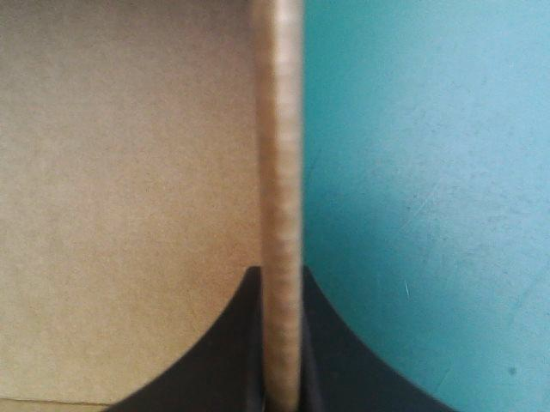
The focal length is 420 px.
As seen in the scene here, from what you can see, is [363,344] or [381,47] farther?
[381,47]

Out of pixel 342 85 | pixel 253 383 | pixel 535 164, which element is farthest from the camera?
pixel 342 85

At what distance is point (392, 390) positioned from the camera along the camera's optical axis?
0.214 ft

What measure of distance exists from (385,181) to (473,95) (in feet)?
0.278

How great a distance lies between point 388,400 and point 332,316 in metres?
0.030

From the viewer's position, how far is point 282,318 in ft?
0.266

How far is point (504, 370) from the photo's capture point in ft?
0.865

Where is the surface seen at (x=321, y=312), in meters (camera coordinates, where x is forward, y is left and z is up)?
(0.093, -0.010, -0.027)

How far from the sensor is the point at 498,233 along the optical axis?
0.280 m

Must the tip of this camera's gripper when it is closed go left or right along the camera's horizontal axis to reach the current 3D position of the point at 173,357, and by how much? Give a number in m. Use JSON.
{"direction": "left", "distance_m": 0.045}

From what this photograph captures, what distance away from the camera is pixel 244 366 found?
72 millimetres

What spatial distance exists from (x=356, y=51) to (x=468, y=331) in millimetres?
219

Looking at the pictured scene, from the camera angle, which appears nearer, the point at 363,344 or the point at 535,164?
the point at 363,344

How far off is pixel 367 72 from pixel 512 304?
19.1 centimetres

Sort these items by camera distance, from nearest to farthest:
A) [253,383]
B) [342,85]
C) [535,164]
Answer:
[253,383], [535,164], [342,85]

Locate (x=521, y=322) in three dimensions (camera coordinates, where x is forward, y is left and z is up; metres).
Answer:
(0.266, -0.153, -0.085)

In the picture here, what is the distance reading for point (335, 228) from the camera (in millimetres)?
318

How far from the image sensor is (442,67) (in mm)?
312

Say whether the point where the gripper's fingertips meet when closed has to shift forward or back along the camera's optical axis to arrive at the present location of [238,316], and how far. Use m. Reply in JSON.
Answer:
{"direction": "back", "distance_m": 0.032}

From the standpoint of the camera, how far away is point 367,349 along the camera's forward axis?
0.080 meters

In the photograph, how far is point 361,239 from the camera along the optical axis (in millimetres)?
310

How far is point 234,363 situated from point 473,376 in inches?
9.96

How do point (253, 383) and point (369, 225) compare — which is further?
point (369, 225)

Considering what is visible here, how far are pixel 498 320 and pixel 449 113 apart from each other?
14.2 centimetres

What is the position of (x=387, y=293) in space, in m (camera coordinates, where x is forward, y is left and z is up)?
(0.296, -0.079, -0.075)

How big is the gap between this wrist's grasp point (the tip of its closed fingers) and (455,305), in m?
0.202

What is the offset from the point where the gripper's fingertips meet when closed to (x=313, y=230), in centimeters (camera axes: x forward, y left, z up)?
(20.1, -2.9, -0.2)
